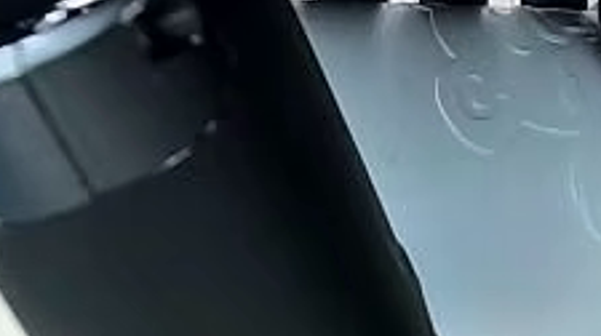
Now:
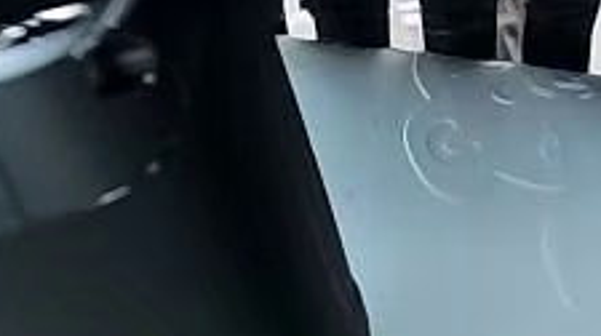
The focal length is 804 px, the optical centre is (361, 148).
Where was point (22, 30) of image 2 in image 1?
moved
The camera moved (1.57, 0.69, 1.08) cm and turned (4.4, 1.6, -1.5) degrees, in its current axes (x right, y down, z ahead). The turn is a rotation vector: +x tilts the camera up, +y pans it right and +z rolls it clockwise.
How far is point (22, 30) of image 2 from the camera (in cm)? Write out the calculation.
In image 1: it moved, so can't triangulate
Depth: about 6.0 cm
